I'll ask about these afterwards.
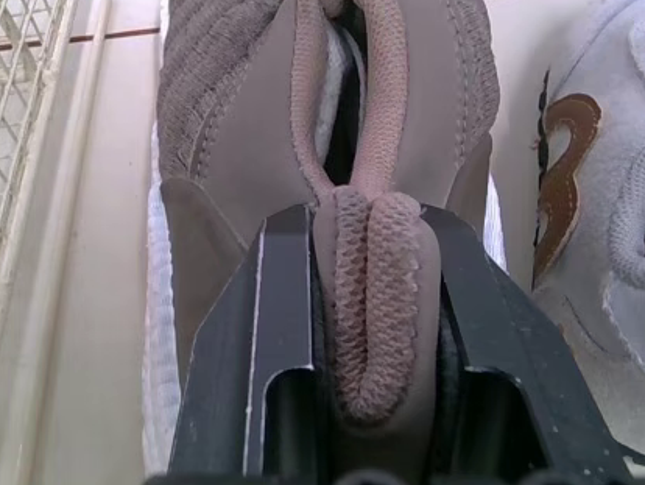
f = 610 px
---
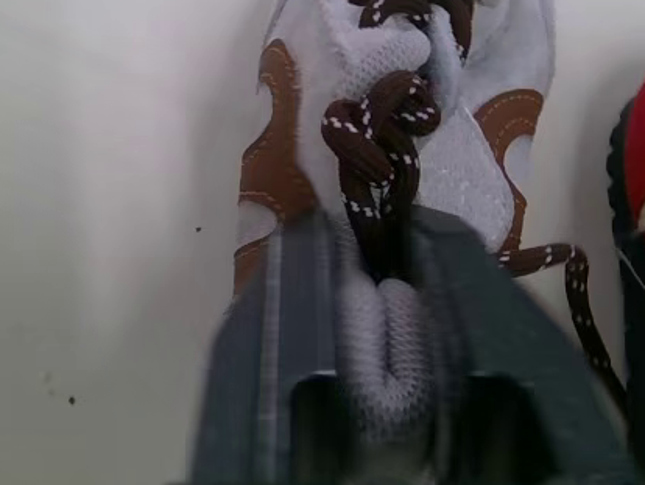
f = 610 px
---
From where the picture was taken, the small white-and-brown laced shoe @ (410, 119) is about 3.5 inches away.
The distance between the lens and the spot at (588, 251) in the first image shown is 5.2 inches.
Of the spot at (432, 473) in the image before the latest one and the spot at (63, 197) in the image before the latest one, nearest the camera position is the spot at (432, 473) in the image before the latest one.
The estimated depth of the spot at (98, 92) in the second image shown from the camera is 5.7 inches.
